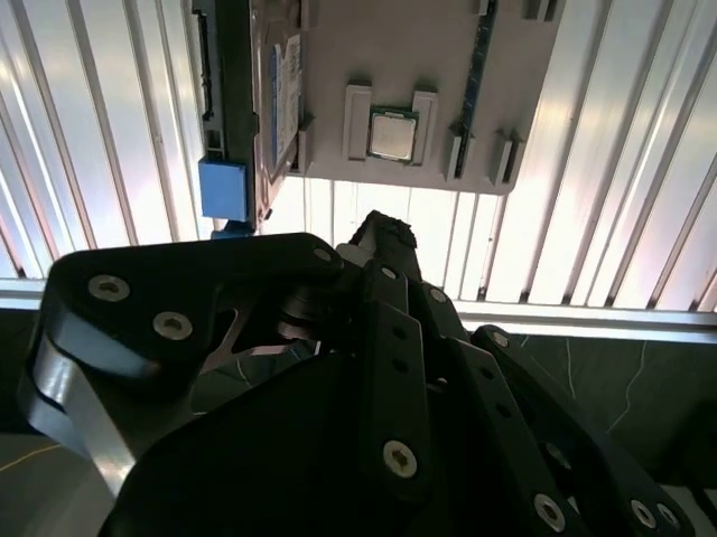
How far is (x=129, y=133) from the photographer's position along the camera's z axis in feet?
1.138

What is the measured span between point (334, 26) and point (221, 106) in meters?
0.152

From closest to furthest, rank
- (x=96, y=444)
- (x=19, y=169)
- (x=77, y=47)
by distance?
(x=96, y=444)
(x=77, y=47)
(x=19, y=169)

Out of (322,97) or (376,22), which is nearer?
(376,22)

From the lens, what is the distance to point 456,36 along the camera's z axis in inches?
11.66

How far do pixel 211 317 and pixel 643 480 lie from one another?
9.3 cm

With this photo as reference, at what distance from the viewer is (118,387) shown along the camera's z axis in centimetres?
7.1

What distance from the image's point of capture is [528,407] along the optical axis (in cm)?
10.8

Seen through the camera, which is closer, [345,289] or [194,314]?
[194,314]

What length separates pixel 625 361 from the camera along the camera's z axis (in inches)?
56.25

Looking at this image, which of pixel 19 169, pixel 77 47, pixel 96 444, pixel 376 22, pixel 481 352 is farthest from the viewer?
pixel 19 169

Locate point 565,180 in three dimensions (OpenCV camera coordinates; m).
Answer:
(0.167, -0.068, 0.354)

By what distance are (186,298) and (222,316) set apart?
0.017 metres

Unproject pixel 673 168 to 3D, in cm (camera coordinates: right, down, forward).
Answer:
(24.9, -7.6, 34.5)

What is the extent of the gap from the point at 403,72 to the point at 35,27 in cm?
26.2

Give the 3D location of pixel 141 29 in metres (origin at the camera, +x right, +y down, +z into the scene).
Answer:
(-0.152, -0.166, 0.309)

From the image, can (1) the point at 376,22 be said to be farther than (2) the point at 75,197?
No

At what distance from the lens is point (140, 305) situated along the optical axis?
7.5 cm

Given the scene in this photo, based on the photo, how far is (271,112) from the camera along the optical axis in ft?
0.696

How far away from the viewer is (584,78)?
1.030ft

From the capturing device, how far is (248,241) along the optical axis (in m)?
0.106

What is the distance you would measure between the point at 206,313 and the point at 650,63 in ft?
1.177

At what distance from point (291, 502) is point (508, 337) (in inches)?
3.40
